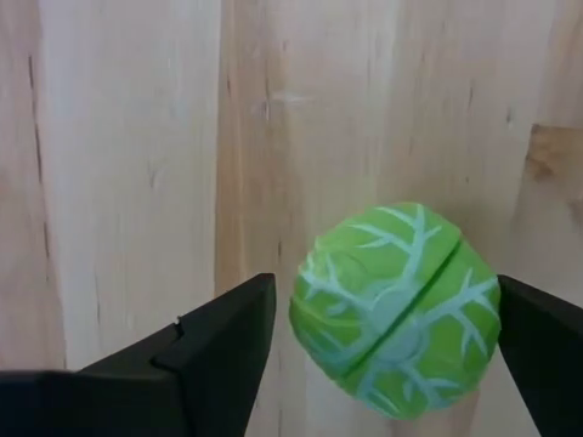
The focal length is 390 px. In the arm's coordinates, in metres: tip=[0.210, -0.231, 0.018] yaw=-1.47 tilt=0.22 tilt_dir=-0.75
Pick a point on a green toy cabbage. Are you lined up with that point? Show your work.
Green toy cabbage: pixel (396, 310)
Spot straight below the gripper: (384, 290)
Gap right in the picture ~ -0.004 m
Gap up in the picture ~ 0.004 m
Picture right, in the arm's axes = (cos(yaw), sin(yaw)) = (cos(-1.47), sin(-1.47)) = (0.101, -0.995)
Picture up, in the arm's axes = (-sin(yaw), cos(yaw)) = (0.995, 0.101)
Move = gap right * picture right + gap up * picture up = -0.004 * (0.101, -0.995) + 0.004 * (0.995, 0.101) = (0.004, 0.004) m
Goal = tip + move = (0.210, -0.231) + (0.004, 0.004) = (0.214, -0.227) m
Distance to move = sqrt(0.004**2 + 0.004**2) = 0.006 m
Lined up (within 0.02 m)? 0.006 < 0.02, so yes
